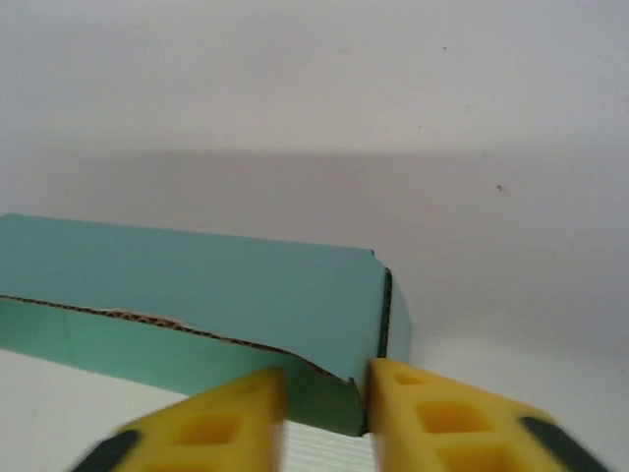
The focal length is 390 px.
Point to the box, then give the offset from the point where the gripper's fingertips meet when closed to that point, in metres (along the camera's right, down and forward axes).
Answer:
[197, 275], offset (-0.033, -0.025, 0.008)

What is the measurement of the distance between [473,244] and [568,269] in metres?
0.043

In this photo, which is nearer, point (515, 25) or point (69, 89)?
point (515, 25)

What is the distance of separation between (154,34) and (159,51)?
19 mm

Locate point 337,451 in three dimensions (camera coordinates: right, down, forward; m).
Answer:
(0.010, 0.102, 0.180)

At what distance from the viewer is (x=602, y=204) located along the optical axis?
0.182 m

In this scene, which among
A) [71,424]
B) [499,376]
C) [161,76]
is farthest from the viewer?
[161,76]

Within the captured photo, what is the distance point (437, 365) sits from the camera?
0.181m

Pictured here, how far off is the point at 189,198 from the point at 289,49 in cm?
12.0

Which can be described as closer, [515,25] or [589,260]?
[589,260]

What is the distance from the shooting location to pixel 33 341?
11.2 centimetres

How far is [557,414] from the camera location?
0.164 metres

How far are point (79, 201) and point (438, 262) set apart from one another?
246mm

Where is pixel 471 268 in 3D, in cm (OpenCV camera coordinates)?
(7.7, 1.6, 18.9)

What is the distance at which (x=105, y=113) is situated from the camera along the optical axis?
0.289 metres

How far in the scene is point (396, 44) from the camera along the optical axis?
237 millimetres

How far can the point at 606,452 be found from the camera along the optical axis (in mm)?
156

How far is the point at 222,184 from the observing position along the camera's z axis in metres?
0.242
